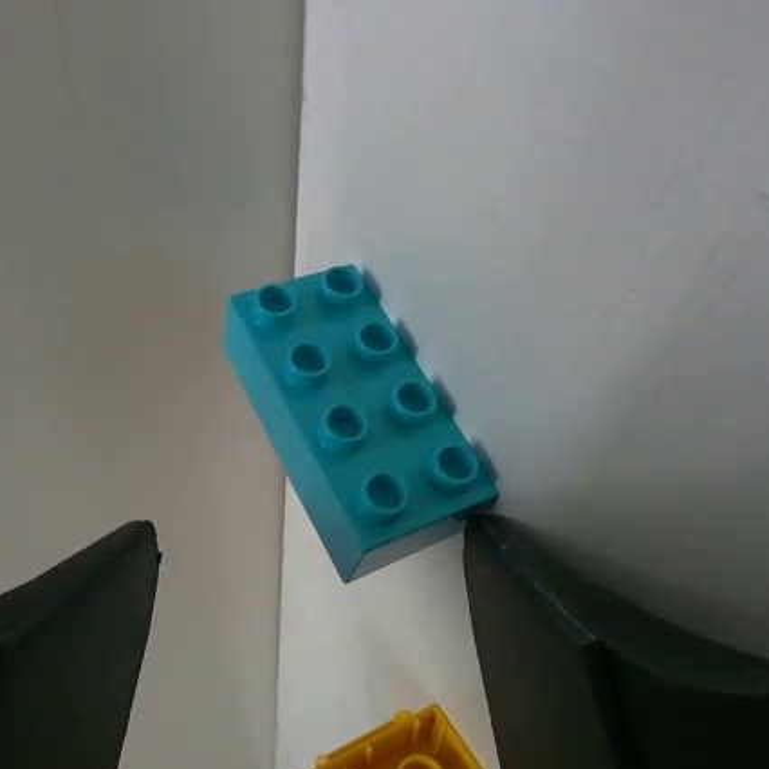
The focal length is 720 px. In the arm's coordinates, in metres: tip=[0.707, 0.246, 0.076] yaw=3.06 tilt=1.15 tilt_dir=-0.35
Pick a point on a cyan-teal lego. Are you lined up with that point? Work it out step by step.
Cyan-teal lego: pixel (387, 473)
Spot straight below the gripper: (314, 529)
Gap right in the picture ≈ 0.011 m
Gap up in the picture ≈ 0.019 m
Picture right, in the arm's axes = (cos(yaw), sin(yaw)) = (cos(3.06), sin(3.06)) = (-0.997, 0.082)
Picture up, in the arm's axes = (-sin(yaw), cos(yaw)) = (-0.082, -0.997)
Move = gap right * picture right + gap up * picture up = 0.011 * (-0.997, 0.082) + 0.019 * (-0.082, -0.997) = (-0.013, -0.018) m
Target = tip + move = (0.707, 0.246) + (-0.013, -0.018) = (0.694, 0.228) m
Distance to move = sqrt((-0.013)^2 + (-0.018)^2) = 0.022 m
Lined up (within 0.02 m)? 0.022 >= 0.02, so no
